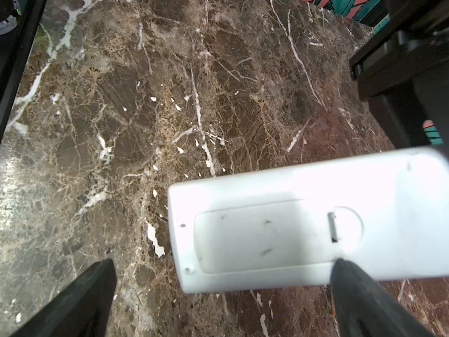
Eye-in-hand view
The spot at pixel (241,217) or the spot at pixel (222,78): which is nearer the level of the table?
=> spot at pixel (222,78)
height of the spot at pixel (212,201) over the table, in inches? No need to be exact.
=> 6
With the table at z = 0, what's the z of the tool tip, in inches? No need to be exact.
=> 6
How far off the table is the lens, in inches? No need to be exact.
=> 10
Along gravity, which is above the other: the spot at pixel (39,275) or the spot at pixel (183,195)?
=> spot at pixel (183,195)
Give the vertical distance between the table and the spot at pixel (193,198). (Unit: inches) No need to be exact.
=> 6
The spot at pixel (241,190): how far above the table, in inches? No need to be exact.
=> 6
